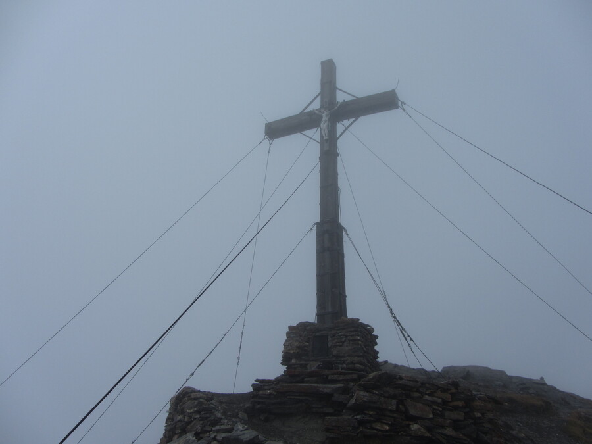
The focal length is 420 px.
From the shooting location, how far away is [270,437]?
798cm

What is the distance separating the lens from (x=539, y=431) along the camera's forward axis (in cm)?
965

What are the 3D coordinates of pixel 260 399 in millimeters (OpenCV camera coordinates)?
(-757, 3752, 8773)

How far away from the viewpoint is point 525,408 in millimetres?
10641

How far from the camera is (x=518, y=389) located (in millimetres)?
12633

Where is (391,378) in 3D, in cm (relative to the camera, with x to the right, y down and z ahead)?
(182, 299, 795)

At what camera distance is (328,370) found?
866cm

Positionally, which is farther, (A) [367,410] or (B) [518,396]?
(B) [518,396]

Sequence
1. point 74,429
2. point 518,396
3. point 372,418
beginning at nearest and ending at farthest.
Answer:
1. point 74,429
2. point 372,418
3. point 518,396

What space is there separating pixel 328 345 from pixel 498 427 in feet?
12.2

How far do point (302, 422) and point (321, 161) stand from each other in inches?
286

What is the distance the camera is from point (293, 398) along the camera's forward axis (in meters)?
8.48

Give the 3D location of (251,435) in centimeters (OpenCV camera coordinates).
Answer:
(-82, 392, 764)

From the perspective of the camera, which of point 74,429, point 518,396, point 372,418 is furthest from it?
point 518,396

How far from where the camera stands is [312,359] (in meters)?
9.36

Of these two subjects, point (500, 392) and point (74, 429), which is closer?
point (74, 429)

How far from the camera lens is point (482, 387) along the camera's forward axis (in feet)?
41.0

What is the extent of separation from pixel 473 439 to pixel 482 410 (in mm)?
614

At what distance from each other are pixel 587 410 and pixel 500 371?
3300 mm

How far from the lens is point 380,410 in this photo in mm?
7527

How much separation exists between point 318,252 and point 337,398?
4037 millimetres

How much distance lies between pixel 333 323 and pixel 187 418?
381 centimetres

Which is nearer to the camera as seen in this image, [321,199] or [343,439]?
[343,439]
